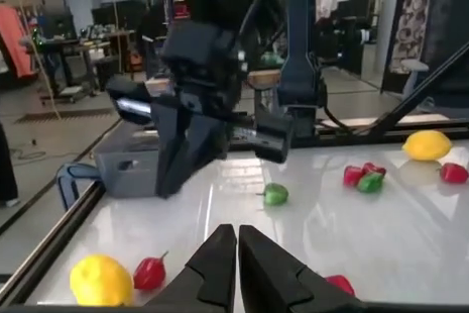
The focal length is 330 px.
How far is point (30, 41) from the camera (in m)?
4.49
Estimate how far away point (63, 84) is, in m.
4.97
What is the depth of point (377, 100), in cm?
355.7
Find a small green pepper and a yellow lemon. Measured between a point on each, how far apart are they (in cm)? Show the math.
Small green pepper: pixel (274, 193), depth ~ 46.7 cm
Yellow lemon: pixel (100, 278), depth ~ 29.6 cm
Gap in the image plane ~ 20.6 cm
Depth gap = 46.7 - 29.6 = 17.1 cm
Distance = sqrt(gap in the image plane**2 + depth gap**2) = sqrt(20.6**2 + 17.1**2) = 26.8 cm
